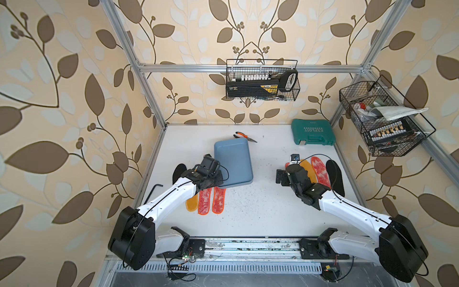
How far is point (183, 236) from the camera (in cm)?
64.4
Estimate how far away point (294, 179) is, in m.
0.66
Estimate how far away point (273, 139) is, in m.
1.14
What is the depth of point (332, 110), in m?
1.18
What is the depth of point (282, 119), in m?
1.23
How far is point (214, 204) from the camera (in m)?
0.87
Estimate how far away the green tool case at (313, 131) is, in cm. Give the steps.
Opposite edges: (313, 118), (313, 144)
Physical size ~ 17.8 cm
Size in the image = 144 - 118 = 26 px
Focal length ~ 180 px
Distance from the camera = focal length * physical size / size in the image = 180 * 17.8 / 26 = 123.2 cm
